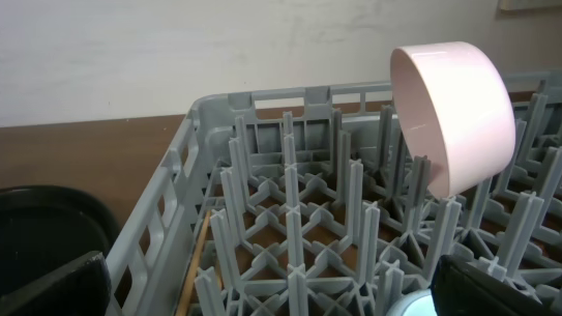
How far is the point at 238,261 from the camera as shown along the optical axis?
31.1 cm

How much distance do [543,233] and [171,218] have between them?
0.33 m

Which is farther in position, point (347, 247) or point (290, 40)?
point (290, 40)

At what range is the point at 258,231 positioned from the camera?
0.34m

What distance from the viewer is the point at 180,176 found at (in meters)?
0.31

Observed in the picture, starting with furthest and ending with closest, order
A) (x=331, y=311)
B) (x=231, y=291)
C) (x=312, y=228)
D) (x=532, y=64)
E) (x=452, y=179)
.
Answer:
(x=532, y=64)
(x=312, y=228)
(x=231, y=291)
(x=331, y=311)
(x=452, y=179)

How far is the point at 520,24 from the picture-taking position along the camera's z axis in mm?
561

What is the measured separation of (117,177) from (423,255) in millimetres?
399

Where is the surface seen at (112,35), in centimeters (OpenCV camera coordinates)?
(-29.6, -21.4, 56.7)

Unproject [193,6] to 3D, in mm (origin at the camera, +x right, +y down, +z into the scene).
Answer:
(-147, -252, 544)

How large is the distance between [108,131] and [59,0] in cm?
23.3

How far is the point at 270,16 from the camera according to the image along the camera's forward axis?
1.816ft

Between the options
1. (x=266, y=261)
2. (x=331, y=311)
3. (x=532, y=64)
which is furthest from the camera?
(x=532, y=64)

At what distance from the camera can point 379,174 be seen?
40.6cm

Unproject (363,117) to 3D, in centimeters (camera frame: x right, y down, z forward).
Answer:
(10.5, -5.2, 43.3)

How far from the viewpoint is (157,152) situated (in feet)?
1.71

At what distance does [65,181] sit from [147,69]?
0.802 ft

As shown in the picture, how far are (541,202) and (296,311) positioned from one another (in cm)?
18.2

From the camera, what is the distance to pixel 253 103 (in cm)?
42.6

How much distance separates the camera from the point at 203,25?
560 mm

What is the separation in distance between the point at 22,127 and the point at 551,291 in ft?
2.74

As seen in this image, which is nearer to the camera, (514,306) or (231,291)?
(514,306)

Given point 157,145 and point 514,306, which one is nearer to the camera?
point 514,306
